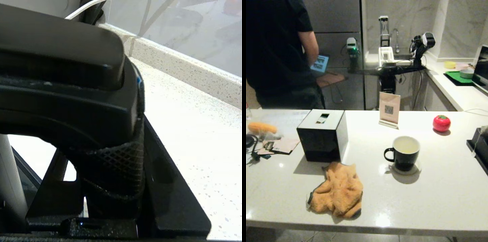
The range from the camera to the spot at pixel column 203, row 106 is 15.8 inches.
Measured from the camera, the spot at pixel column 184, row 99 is 16.1 inches away.
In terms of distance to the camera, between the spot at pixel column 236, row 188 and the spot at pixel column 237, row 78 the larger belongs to the spot at pixel column 237, row 78.
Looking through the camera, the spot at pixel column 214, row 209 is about 9.4 inches away.
